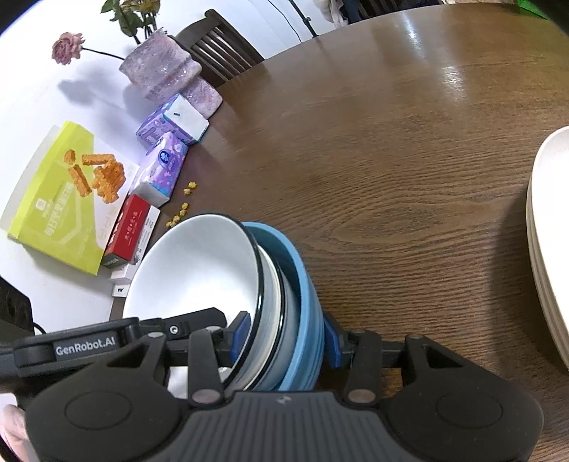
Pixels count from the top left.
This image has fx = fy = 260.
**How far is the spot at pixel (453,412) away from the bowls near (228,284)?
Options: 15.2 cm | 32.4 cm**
15.2 cm

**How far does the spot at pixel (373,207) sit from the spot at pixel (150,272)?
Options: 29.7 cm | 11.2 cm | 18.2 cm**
18.2 cm

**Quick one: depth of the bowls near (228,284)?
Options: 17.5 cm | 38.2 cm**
17.5 cm

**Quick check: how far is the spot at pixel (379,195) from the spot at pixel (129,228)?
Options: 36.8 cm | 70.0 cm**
36.8 cm

